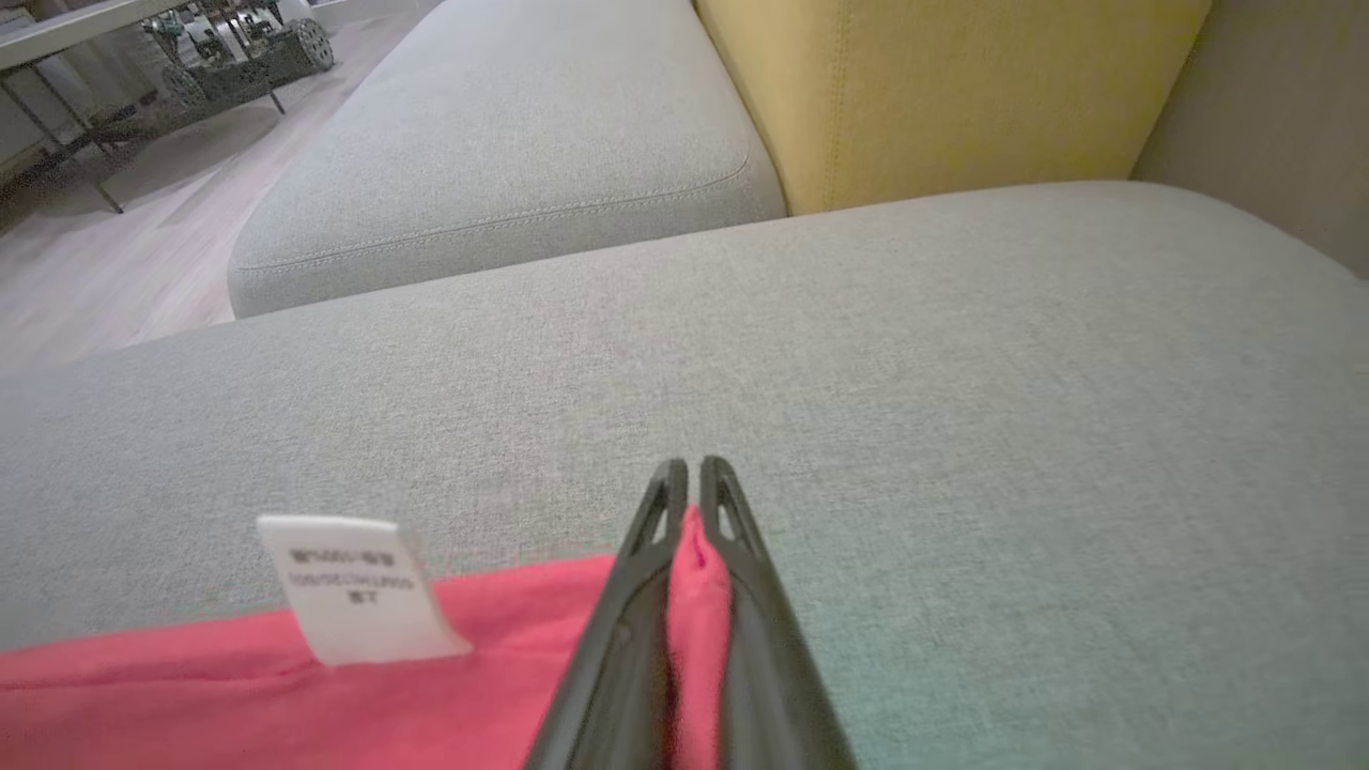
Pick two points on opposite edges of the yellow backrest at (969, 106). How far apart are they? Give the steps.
Physical span ≈ 36.1 cm
Endpoints: (748, 106), (1160, 106)
Span in pixels = 1160 − 748 = 412 px
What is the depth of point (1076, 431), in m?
0.200
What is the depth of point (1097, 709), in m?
0.144
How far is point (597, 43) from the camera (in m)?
0.666
